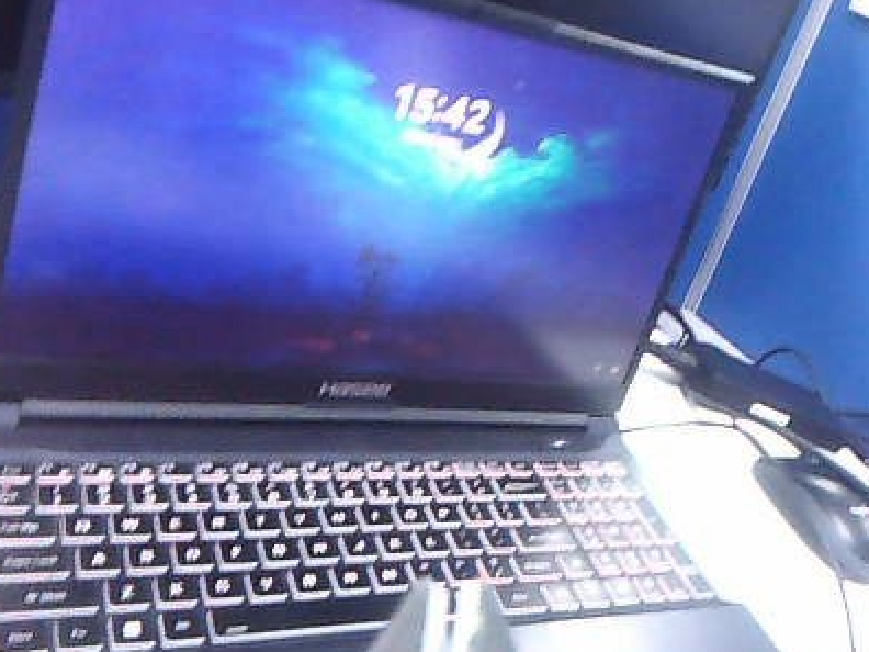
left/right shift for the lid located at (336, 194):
3.8 inches to the left
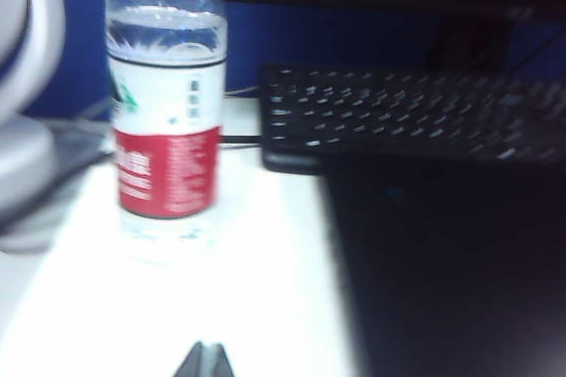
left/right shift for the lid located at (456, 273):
5.1 inches to the right
